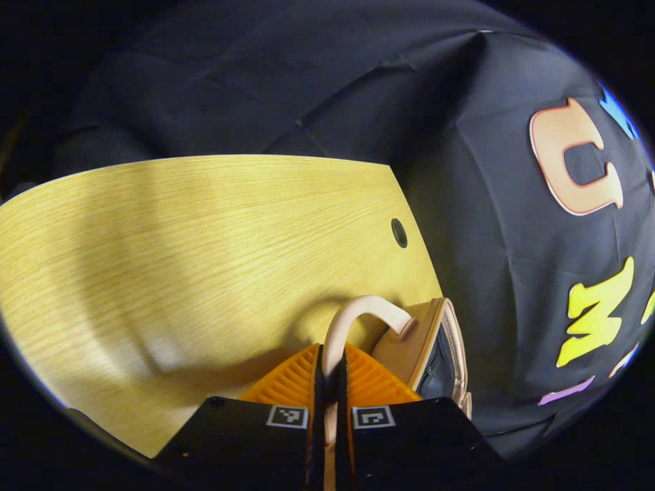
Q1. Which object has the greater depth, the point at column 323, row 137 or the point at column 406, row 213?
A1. The point at column 323, row 137

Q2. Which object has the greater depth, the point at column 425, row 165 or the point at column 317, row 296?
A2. The point at column 425, row 165

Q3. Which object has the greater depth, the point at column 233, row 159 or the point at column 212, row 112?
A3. The point at column 212, row 112

